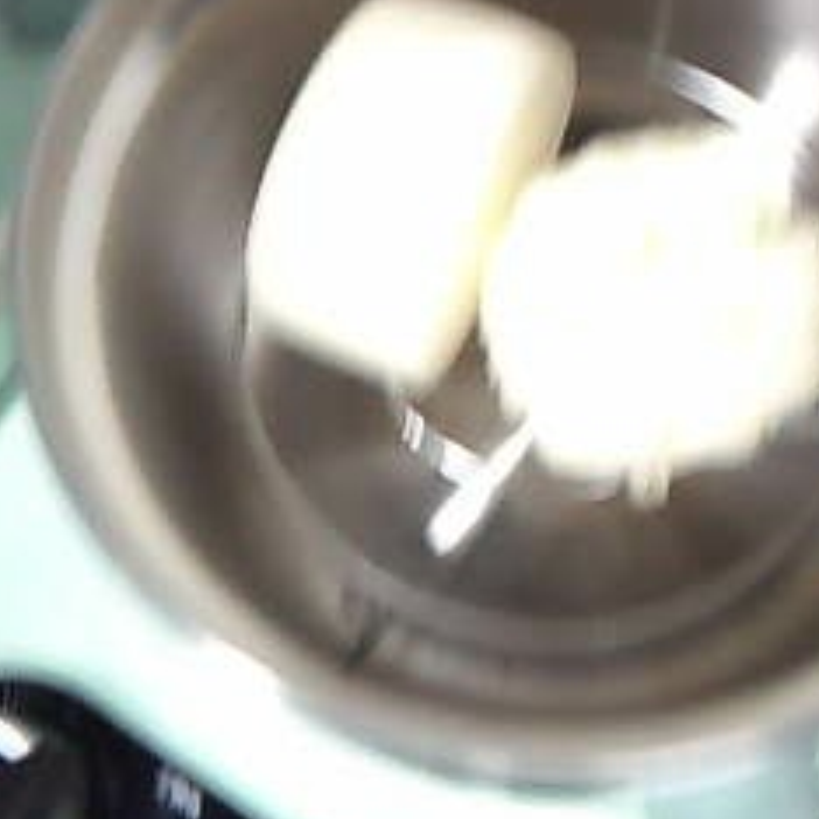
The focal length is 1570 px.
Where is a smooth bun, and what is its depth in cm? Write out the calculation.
Pixel: (404, 173)
Opposite edges: (314, 352), (488, 4)
Size in the image = √((488 − 314)² + (352 − 4)²) = 389 px
Real size ≈ 6.1 cm
Distance from the camera = focal length × real size / size in the image = 1570 × 6.1 / 389 = 24.6 cm
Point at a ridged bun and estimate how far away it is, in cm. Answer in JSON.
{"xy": [666, 309], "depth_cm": 22.6}
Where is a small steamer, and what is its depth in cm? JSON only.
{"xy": [575, 243], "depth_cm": 22.9}
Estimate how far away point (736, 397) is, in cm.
22.8
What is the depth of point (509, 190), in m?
0.24
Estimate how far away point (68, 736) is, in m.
0.28
